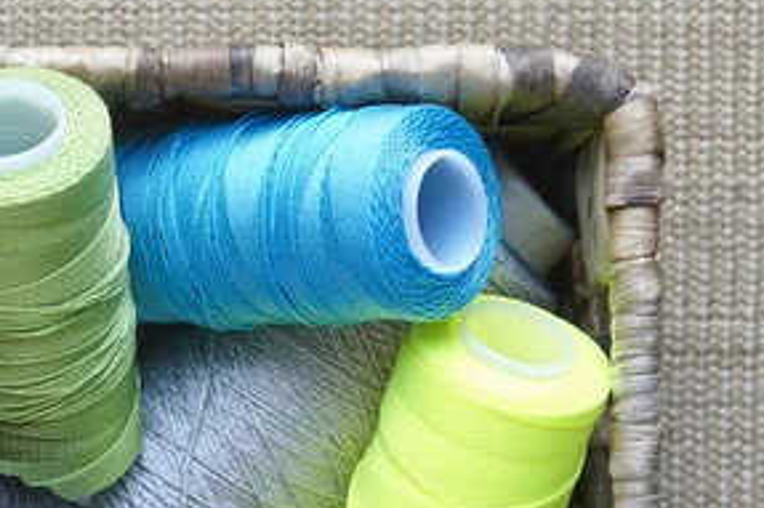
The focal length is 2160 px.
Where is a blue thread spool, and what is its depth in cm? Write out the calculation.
Position in the image: (310, 219)
Edges: (129, 227), (499, 208)
Apparent span = sqrt((499 - 129)^2 + (227 - 208)^2) = 370 px
True span ≈ 9.3 cm
Depth = focal length * true span / apparent span = 2160 * 9.3 / 370 = 54.3 cm
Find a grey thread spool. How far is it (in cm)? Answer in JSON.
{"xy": [251, 474], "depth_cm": 58.0}
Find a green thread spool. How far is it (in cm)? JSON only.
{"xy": [25, 277], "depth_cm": 51.9}
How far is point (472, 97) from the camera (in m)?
0.563
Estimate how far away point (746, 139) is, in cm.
67.3
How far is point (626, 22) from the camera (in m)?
0.672
